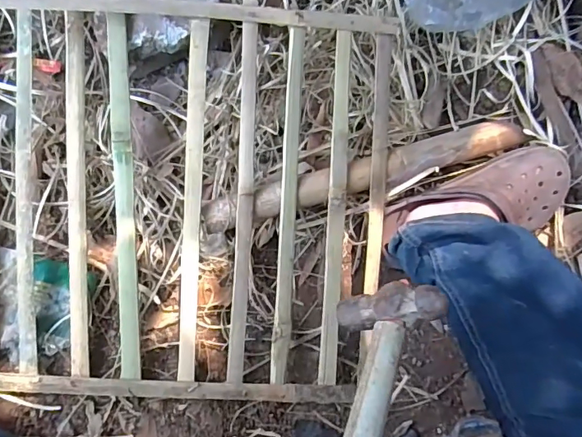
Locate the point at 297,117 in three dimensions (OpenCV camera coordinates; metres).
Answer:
(0.007, -0.130, 0.610)

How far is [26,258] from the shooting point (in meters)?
0.57

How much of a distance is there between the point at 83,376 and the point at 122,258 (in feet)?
0.51

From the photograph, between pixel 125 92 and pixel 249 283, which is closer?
pixel 125 92

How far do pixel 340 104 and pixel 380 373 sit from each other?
1.199 ft

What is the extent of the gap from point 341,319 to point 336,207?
21.5 centimetres

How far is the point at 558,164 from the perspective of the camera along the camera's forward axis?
25.70 inches

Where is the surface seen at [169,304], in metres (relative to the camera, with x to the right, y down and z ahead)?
(-0.162, 0.114, 0.627)

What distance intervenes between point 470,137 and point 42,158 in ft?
1.89

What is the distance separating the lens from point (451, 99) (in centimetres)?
72.0

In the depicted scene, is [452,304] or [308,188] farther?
[308,188]

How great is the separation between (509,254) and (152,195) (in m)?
0.44

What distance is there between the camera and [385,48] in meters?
0.63

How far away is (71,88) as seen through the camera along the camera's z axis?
597mm

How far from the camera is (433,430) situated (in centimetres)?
67.2

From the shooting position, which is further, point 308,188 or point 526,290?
point 308,188

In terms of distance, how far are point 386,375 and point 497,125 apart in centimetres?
43.4

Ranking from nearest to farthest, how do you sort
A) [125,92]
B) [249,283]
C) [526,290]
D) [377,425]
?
[377,425], [526,290], [125,92], [249,283]

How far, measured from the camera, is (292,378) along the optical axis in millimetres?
653

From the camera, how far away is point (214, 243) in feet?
2.06

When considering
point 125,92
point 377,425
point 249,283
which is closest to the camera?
point 377,425

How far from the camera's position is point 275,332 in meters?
0.62

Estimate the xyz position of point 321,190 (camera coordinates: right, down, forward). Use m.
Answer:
(0.039, -0.037, 0.627)
